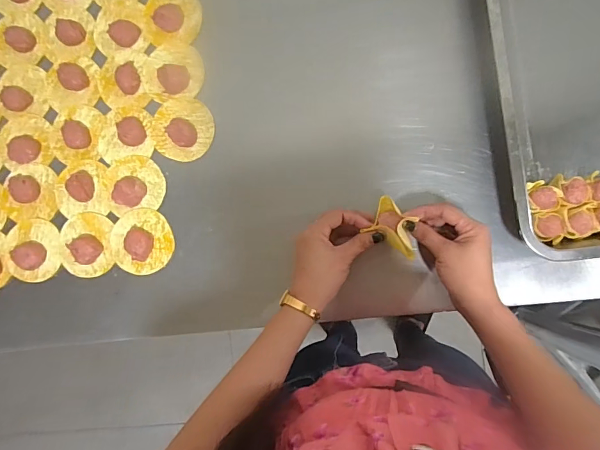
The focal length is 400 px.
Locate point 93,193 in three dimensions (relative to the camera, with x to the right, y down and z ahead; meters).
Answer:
(-0.274, -0.042, 0.532)

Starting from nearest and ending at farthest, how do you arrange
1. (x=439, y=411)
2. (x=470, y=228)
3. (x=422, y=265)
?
(x=439, y=411), (x=470, y=228), (x=422, y=265)

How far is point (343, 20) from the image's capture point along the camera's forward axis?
1.867 ft

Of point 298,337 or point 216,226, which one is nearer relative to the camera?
point 298,337

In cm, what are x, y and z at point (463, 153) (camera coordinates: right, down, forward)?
(21.0, -9.2, 50.2)

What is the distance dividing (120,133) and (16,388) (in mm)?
1897

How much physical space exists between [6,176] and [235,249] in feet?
1.066

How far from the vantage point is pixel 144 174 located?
526mm

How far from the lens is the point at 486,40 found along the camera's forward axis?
1.435 ft

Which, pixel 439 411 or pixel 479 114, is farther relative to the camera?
pixel 479 114

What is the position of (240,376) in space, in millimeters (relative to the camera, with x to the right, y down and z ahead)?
(-54, 138, 368)

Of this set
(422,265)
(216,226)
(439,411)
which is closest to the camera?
(439,411)

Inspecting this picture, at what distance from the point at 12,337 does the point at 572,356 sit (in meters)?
1.169

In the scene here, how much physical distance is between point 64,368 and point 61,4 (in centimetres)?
187.2

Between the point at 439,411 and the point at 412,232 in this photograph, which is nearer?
the point at 439,411

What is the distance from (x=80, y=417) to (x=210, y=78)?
6.546 feet

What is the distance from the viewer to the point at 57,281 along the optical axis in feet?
1.778

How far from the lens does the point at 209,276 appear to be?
1.719ft

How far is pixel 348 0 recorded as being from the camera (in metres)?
0.569

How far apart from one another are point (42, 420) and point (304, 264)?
2039 mm

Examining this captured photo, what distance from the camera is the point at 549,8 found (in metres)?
0.645

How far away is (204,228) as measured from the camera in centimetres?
52.7

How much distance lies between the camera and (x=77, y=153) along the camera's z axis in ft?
1.774
